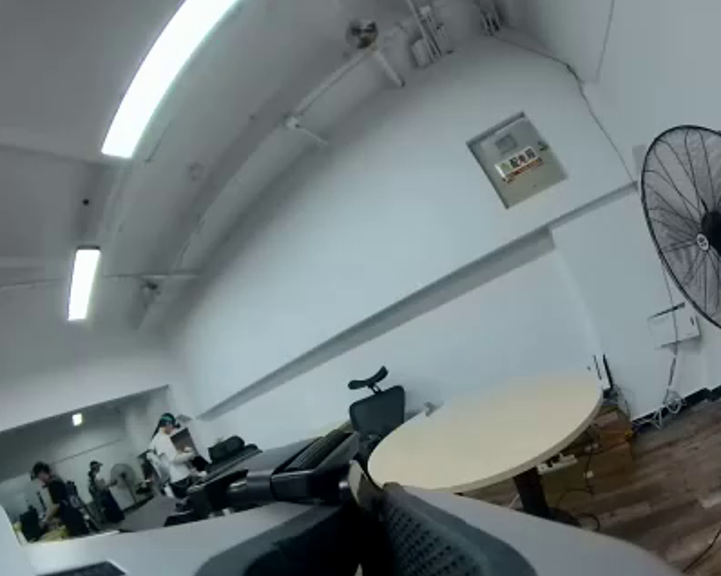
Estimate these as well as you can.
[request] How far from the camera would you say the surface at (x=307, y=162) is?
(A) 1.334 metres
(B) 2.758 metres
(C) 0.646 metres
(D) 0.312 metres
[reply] B
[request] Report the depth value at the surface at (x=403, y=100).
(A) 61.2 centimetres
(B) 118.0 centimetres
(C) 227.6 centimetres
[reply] C
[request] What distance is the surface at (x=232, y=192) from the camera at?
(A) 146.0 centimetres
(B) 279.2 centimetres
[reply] B
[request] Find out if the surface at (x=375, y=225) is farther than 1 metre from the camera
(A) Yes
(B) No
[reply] A
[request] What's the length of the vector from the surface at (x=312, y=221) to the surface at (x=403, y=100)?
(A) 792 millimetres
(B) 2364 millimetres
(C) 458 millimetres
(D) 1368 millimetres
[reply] D
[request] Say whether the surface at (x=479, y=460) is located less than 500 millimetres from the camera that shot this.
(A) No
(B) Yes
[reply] A
